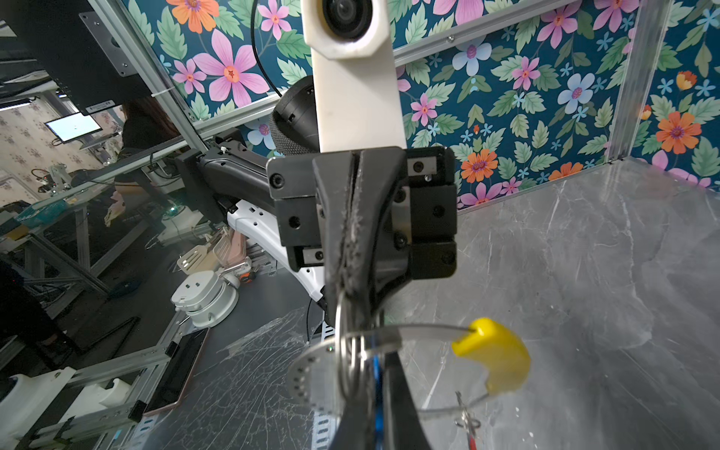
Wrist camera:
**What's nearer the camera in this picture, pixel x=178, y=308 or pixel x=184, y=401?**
pixel x=184, y=401

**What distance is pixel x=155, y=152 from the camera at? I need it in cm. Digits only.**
65.5

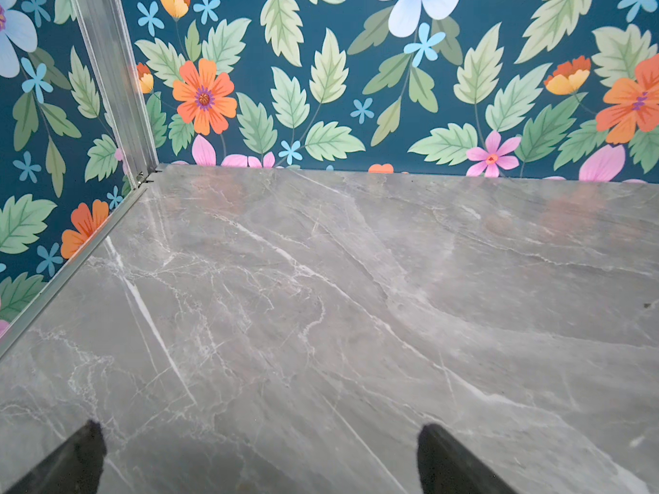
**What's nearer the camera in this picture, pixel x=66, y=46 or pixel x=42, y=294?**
pixel x=42, y=294

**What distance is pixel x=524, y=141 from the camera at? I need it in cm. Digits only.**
45.4

